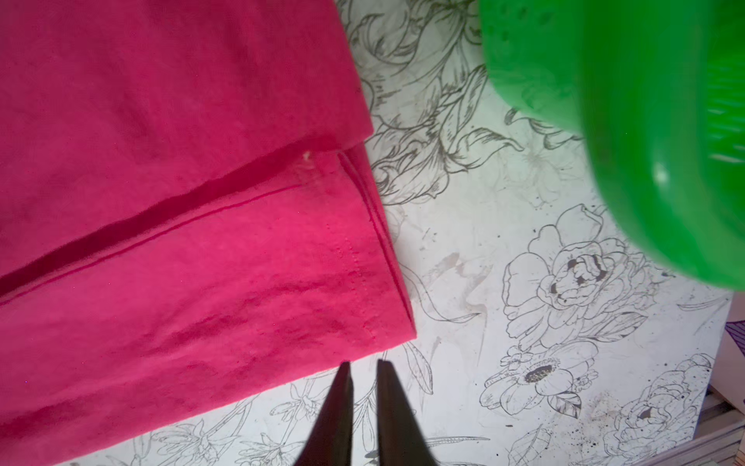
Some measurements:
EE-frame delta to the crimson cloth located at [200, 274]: Left: 8.0 cm, up: 1.4 cm and forward: 4.0 cm
